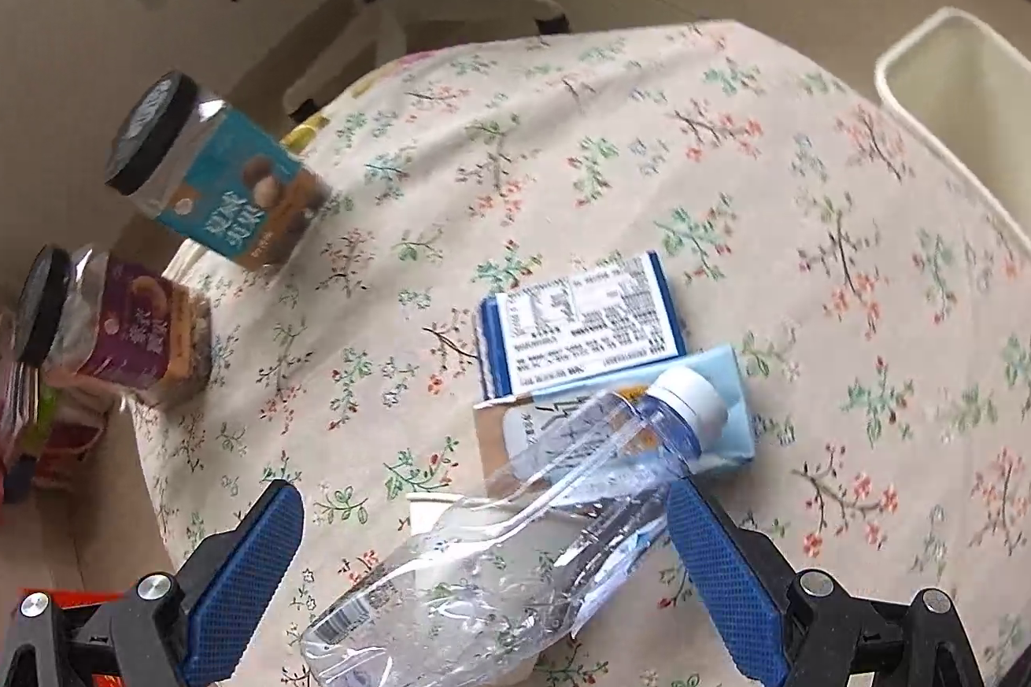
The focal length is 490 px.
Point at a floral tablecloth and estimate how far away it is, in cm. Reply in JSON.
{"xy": [850, 275], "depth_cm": 19.3}
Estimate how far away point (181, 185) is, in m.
0.254
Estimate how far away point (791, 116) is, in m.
0.225
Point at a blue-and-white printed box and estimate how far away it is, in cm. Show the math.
Location: (582, 326)
Endpoints: (479, 360), (674, 305)
Apparent size = sqrt((674 - 479)^2 + (360 - 305)^2) = 203 px
True size ≈ 10.0 cm
Depth = focal length * true size / apparent size = 490 * 10.0 / 203 = 24.1 cm
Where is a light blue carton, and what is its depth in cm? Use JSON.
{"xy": [737, 441], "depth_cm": 17.2}
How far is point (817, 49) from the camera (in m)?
0.492
